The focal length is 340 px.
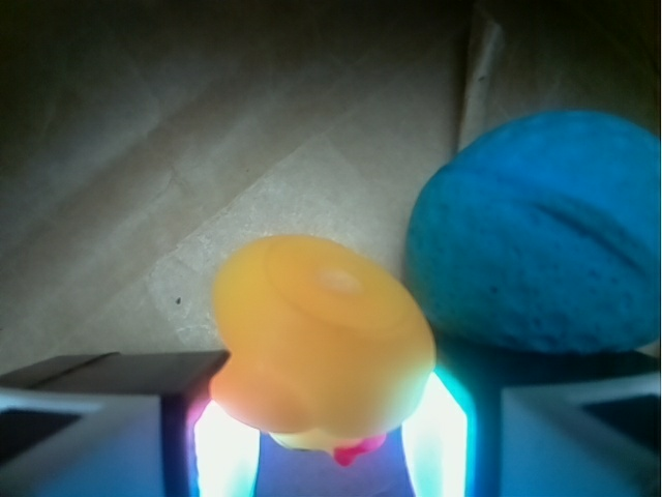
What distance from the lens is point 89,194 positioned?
7.0cm

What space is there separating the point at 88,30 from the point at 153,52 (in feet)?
0.041

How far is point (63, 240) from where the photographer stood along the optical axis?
70 mm

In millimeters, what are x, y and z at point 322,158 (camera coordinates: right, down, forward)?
(2, -20, 74)

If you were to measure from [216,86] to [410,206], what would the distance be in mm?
49

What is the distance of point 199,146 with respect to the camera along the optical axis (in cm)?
7.3

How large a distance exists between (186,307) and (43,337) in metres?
0.033

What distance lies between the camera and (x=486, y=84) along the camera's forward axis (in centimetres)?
7.4

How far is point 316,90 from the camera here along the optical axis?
0.249 feet

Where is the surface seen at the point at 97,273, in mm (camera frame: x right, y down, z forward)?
(-46, 4, 71)

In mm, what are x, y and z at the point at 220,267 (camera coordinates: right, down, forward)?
(-19, 3, 71)

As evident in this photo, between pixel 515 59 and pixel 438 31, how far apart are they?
19 mm

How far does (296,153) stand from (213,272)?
0.031m

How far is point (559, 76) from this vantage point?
0.073 meters

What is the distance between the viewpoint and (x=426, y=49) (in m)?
0.077

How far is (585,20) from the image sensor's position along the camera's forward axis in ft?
0.236

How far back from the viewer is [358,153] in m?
0.074
